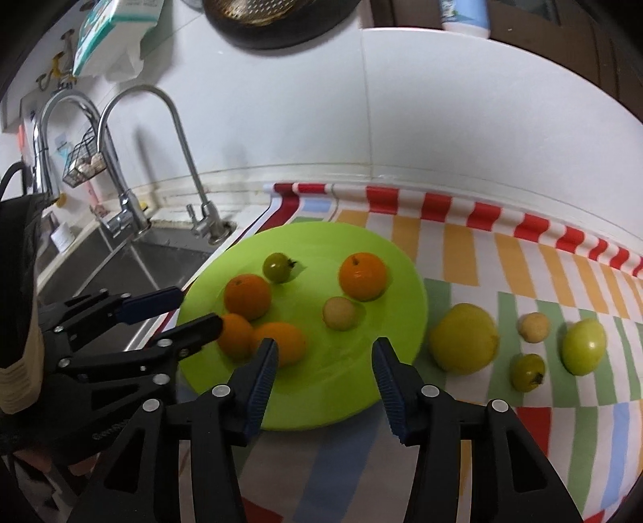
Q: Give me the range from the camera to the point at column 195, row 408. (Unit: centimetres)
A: 6.3 centimetres
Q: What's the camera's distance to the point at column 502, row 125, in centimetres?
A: 19.3 centimetres
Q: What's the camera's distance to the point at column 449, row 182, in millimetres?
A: 274 millimetres
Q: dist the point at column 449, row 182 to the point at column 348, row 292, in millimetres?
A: 207 millimetres
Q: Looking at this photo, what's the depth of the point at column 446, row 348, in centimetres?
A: 14.1 centimetres
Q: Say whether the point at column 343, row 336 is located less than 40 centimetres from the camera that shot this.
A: yes
